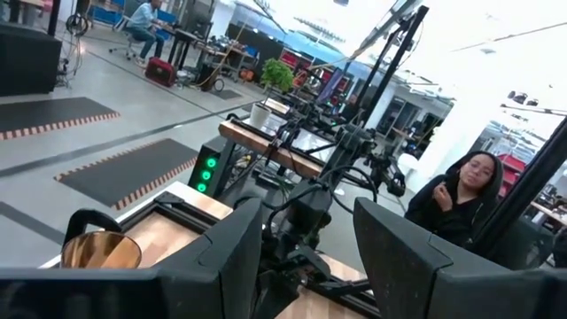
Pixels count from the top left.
Estimate how far from the lens the spot at (267, 122) is.
[a] 3.02 m [b] 2.06 m
Answer: b
In this picture, how far from the camera is the seated person at (461, 199)?
[a] 2.80 m [b] 4.89 m [c] 1.60 m [d] 8.55 m
Answer: c
In terms of distance to the camera, which is greater: the spot at (510, 225) or the spot at (476, 82)?
[a] the spot at (510, 225) [b] the spot at (476, 82)
Answer: b
What's the camera depth reading for the spot at (493, 217)?
[a] 0.62 m [b] 1.30 m
Answer: a
So how far away from us is the spot at (66, 112) in this picture?
[a] 2.83 m [b] 4.97 m [c] 1.61 m [d] 0.92 m
Answer: a
please estimate depth for the spot at (182, 140)
[a] 2.35 m [b] 3.45 m
Answer: b
how far away is the seated person at (461, 199) from the spot at (476, 82)
[a] 3.84 m [b] 7.97 m [c] 16.53 m
Answer: a
the depth at the spot at (535, 190)?
[a] 0.58 m [b] 0.87 m [c] 0.39 m
Answer: a
